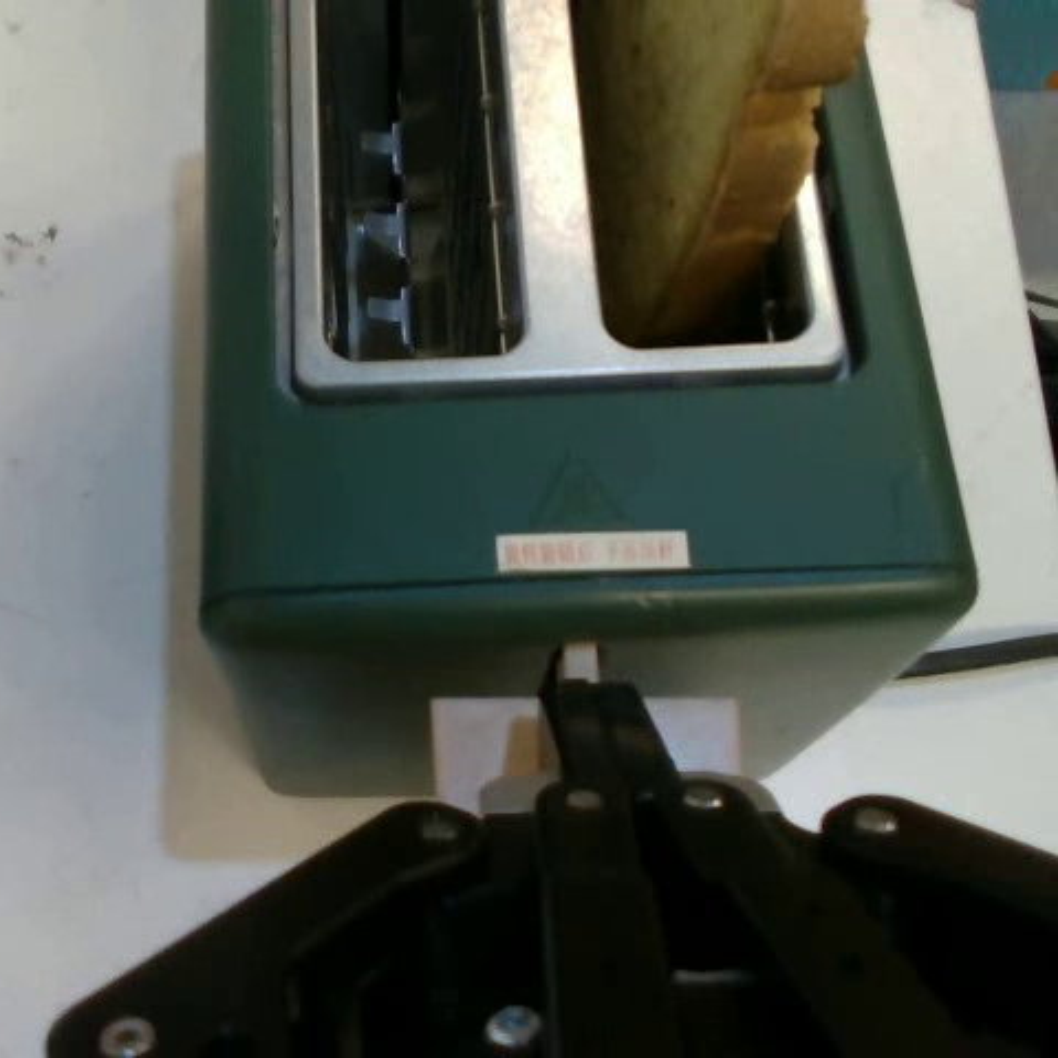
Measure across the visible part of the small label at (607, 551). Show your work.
Physical span: about 3.0 cm
Endpoints: (499, 554), (688, 549)
Span in the image = sqrt((688 - 499)^2 + (554 - 549)^2) = 189 px
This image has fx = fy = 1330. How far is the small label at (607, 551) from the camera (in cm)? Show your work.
Distance = focal length * physical span / span in the image = 1330 * 3.0 / 189 = 21.1 cm
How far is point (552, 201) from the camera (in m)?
0.238
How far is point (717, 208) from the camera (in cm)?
23.2
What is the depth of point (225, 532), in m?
0.221
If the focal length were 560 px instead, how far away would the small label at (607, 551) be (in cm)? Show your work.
Distance = focal length * physical span / span in the image = 560 * 3.0 / 189 = 8.9 cm
